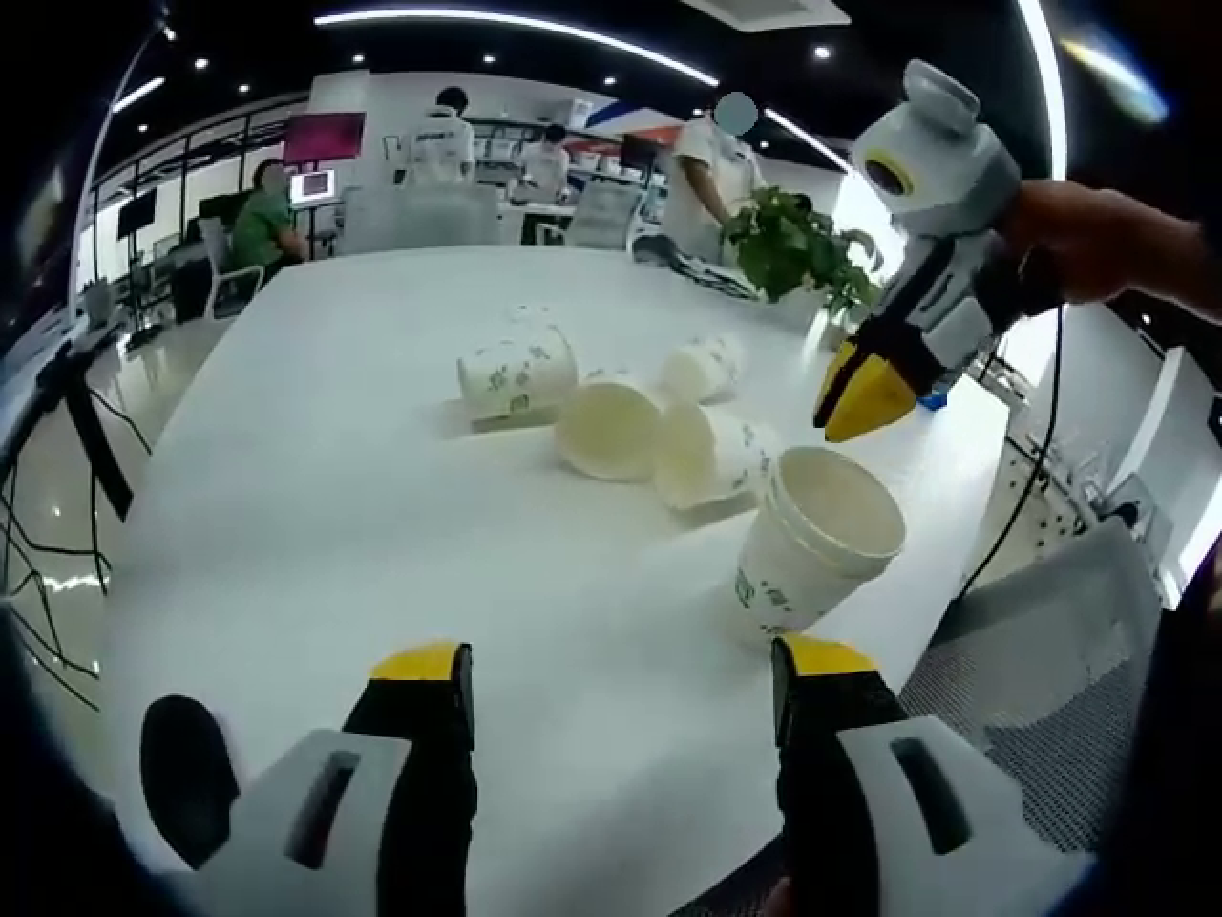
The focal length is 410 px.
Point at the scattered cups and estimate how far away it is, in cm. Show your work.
Location: (615, 425)
Endpoints: (556, 422), (651, 436)
Span in pixels = sqrt((651 - 556)**2 + (436 - 422)**2) = 96 px
Actual span ~ 6.6 cm
Depth = focal length * actual span / span in pixels = 410 * 6.6 / 96 = 28.2 cm
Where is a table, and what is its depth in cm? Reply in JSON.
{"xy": [344, 497], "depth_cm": 22.7}
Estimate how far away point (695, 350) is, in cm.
38.9
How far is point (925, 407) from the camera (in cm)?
65.3
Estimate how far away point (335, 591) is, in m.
0.175
